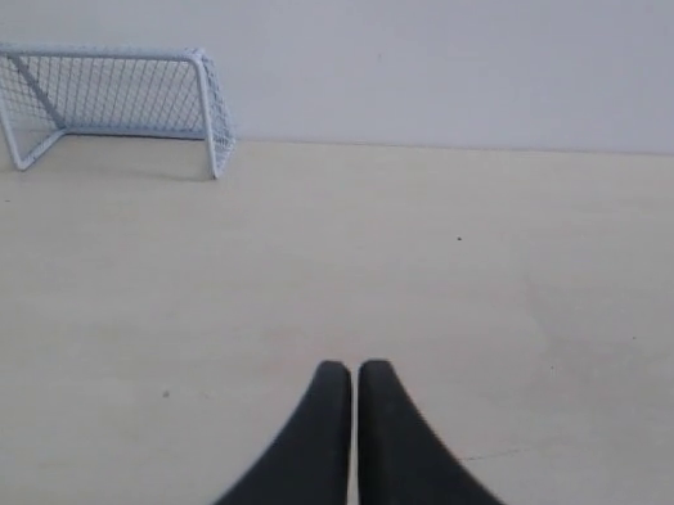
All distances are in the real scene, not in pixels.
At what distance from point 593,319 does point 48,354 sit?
0.38m

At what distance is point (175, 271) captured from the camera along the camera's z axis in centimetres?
50.8

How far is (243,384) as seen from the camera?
1.357 ft

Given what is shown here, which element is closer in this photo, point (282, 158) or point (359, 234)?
point (359, 234)

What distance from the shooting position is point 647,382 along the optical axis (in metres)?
0.41

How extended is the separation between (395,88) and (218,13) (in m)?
0.18

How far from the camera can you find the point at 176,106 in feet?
2.18

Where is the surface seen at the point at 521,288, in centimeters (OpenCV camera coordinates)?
(14.3, 2.8, 48.7)

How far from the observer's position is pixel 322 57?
62.0 cm

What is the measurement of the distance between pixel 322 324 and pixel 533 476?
0.17 meters

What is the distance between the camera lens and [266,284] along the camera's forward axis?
1.624 ft

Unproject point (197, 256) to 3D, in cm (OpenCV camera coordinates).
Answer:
(-11.4, 0.3, 52.4)

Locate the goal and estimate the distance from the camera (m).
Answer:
[107, 102], 0.669 m

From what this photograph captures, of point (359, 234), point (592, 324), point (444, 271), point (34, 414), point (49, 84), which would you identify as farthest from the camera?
point (49, 84)

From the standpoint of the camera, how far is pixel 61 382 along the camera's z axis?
41.9cm

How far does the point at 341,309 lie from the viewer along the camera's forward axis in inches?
18.53

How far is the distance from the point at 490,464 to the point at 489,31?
0.40m

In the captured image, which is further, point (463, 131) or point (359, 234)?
point (463, 131)
